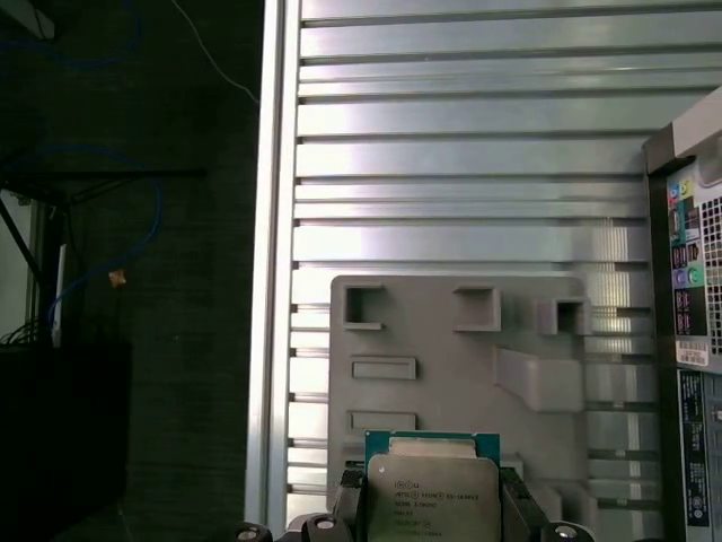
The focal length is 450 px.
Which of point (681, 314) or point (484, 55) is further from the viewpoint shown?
point (484, 55)

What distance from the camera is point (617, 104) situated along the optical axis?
0.391 meters

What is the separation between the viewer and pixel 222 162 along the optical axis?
1279mm

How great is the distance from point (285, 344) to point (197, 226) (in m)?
0.976

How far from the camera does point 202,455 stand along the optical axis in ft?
3.983

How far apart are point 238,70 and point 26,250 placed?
77.8cm

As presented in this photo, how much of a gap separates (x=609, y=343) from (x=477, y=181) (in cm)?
17.9

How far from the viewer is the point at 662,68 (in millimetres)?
390

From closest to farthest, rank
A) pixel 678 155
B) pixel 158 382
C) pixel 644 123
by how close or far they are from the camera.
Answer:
pixel 678 155 → pixel 644 123 → pixel 158 382

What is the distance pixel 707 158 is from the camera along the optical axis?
0.320 m

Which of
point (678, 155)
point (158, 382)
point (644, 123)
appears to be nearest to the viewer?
point (678, 155)

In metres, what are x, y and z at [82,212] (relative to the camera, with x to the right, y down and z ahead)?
(-0.803, -0.188, 1.288)

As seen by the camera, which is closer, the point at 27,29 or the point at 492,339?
the point at 492,339

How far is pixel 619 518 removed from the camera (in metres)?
0.367

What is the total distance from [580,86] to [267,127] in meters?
0.287

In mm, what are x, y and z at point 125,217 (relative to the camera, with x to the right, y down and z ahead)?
(-673, -173, 1281)

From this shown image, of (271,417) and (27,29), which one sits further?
(27,29)

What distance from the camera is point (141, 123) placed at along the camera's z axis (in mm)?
1306

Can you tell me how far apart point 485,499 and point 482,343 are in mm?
254

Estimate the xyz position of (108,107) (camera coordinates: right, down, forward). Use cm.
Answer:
(-74.6, -50.6, 132.0)

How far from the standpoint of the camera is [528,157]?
1.300ft

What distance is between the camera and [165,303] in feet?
4.122

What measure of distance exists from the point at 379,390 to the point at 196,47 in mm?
1314
